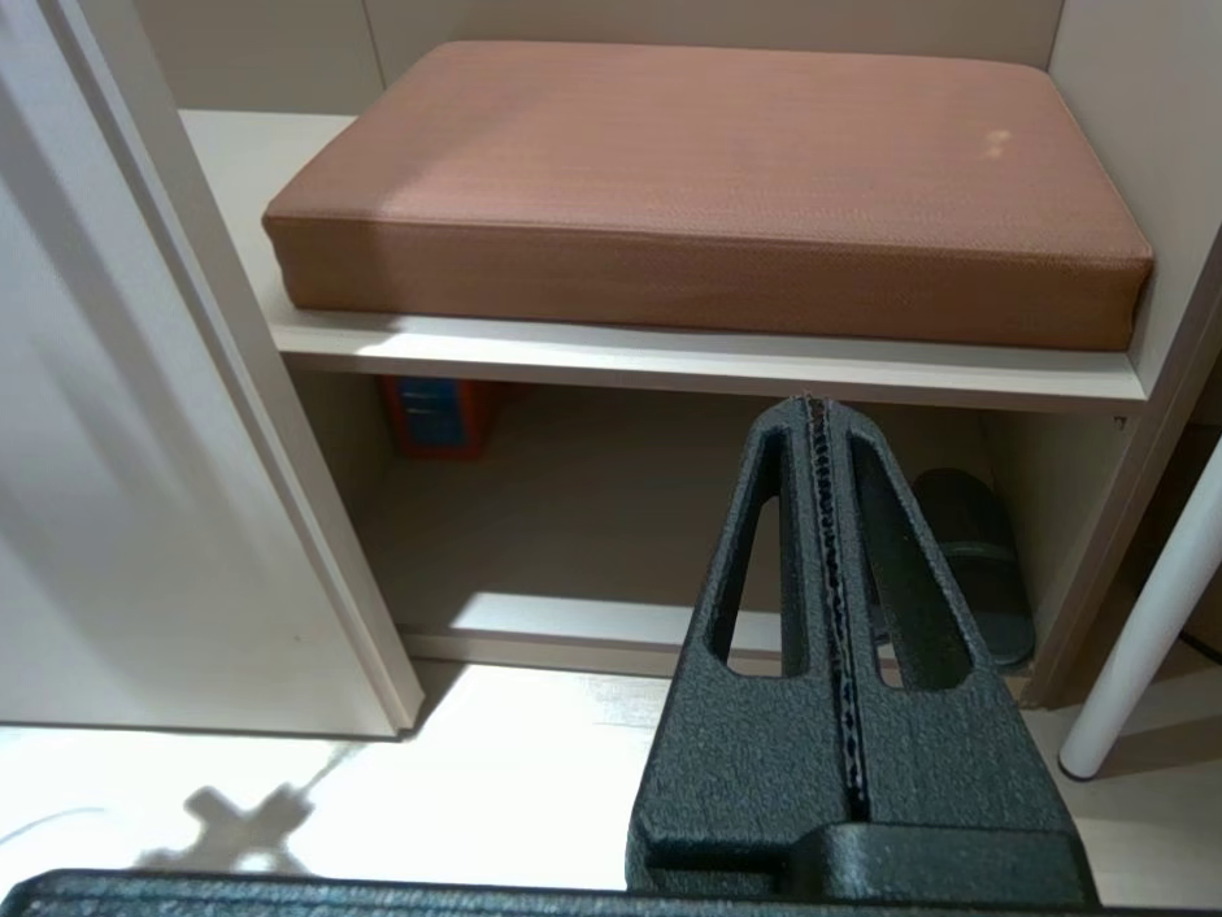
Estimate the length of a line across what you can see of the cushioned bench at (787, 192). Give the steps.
True size ≈ 65.8 cm
Edge pixels: (305, 166), (1129, 211)
Apparent size = √((1129 − 305)² + (211 − 166)²) = 825 px
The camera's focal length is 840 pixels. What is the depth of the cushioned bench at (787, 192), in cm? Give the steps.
Depth = focal length × true size / apparent size = 840 × 65.8 / 825 = 67.0 cm
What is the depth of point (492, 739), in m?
0.862
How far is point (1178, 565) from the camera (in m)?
0.625
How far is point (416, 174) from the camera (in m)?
0.670
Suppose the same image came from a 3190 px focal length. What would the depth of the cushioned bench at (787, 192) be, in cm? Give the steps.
Depth = focal length × true size / apparent size = 3190 × 65.8 / 825 = 254.4 cm
